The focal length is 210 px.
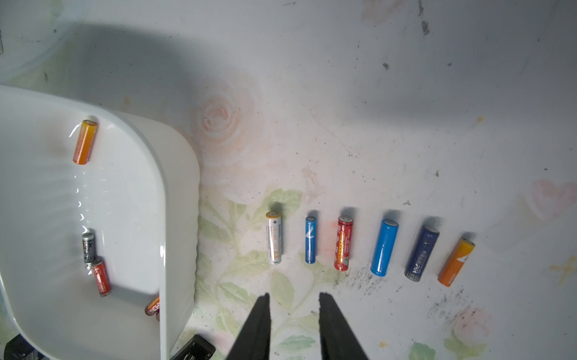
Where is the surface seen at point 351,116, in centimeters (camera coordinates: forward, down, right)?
(17.2, -4.9, 5.3)

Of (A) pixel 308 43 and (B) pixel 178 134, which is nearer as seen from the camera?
(A) pixel 308 43

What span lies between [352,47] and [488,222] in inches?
7.02

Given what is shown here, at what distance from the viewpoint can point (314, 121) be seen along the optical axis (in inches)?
6.95

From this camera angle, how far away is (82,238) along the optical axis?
0.23m

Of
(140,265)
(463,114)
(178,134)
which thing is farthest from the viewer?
(140,265)

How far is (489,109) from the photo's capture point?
156mm

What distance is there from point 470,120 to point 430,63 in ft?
0.17

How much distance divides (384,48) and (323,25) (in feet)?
0.16

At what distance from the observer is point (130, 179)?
8.44 inches

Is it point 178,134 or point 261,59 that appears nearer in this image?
point 261,59

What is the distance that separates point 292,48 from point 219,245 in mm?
190

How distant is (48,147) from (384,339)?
385 mm

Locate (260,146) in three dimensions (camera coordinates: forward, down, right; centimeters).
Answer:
(18.8, -2.9, -2.5)

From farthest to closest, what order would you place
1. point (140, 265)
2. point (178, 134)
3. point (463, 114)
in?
point (140, 265) > point (178, 134) > point (463, 114)

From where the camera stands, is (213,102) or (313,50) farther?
(213,102)

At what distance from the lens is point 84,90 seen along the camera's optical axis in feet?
0.66

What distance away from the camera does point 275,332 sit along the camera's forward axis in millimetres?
237

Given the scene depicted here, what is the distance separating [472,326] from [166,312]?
285 mm

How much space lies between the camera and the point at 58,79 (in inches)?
8.07

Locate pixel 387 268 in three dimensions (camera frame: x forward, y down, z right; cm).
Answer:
(19.0, 7.7, 9.2)

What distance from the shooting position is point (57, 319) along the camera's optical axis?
214mm

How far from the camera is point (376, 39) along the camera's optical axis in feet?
0.51
